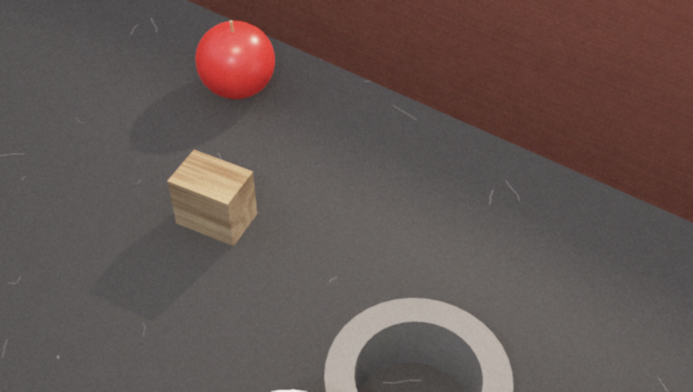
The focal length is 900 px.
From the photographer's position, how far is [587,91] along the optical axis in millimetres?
1113

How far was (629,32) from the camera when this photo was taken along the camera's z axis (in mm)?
1026

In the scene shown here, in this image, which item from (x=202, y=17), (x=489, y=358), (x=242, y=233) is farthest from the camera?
(x=202, y=17)

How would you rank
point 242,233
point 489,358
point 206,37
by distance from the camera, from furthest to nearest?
point 206,37, point 242,233, point 489,358

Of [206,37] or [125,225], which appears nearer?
[125,225]

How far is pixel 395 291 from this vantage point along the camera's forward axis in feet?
2.08

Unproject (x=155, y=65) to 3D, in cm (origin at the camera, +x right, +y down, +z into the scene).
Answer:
(-16.8, -11.4, 79.5)

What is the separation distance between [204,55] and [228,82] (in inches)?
1.12

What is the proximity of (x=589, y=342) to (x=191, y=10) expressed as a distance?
47.7cm

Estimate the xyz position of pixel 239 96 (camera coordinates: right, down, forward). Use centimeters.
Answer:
(-8.9, -8.2, 74.6)

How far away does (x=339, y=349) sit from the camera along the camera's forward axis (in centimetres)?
54.6

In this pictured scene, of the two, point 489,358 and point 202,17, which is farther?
point 202,17

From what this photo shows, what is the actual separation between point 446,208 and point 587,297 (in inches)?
4.85

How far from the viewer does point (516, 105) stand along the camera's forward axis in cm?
119.5

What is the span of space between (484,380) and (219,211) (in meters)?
0.22

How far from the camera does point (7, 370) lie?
59.0cm

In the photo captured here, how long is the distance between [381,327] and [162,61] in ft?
1.19

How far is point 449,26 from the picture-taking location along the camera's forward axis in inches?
46.25

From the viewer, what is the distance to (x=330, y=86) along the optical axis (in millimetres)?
778

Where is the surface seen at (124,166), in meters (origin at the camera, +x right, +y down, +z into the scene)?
(-0.175, -0.024, 0.713)

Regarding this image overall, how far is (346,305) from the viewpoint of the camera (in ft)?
2.05

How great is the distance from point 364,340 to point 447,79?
741 mm

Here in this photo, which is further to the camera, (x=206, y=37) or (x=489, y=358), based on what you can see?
(x=206, y=37)
